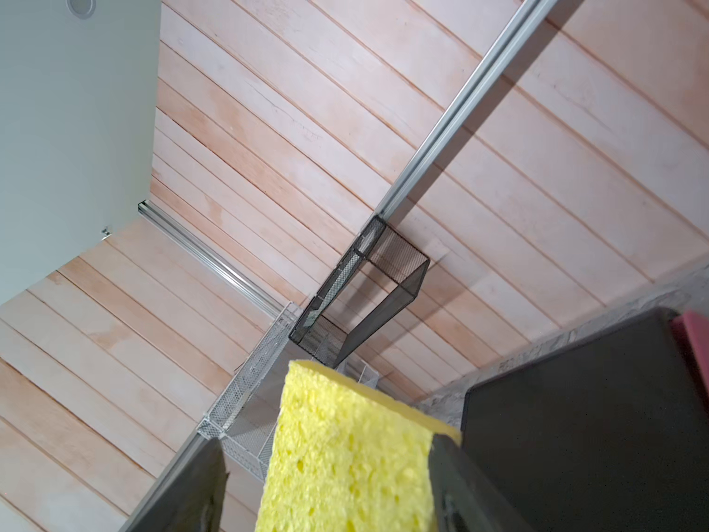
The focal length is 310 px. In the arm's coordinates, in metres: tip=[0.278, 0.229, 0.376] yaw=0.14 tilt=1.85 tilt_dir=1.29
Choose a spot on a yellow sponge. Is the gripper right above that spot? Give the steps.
Yellow sponge: pixel (347, 461)
Where the gripper would land: (403, 511)
Error right in the image ~ -0.007 m
Error up in the image ~ 0.021 m
Image right, in the arm's axes = (cos(yaw), sin(yaw)) = (cos(0.14), sin(0.14)) = (0.990, 0.140)
Image up, in the arm's axes = (-sin(yaw), cos(yaw)) = (-0.140, 0.990)
Move = error right * image right + error up * image up = -0.007 * (0.990, 0.140) + 0.021 * (-0.140, 0.990) = (-0.010, 0.020) m
New position = tip + move = (0.278, 0.229) + (-0.010, 0.020) = (0.268, 0.249) m
Distance to move = sqrt((-0.010)**2 + 0.020**2) = 0.022 m
Lined up (within 0.02 m)? 0.022 >= 0.02, so no
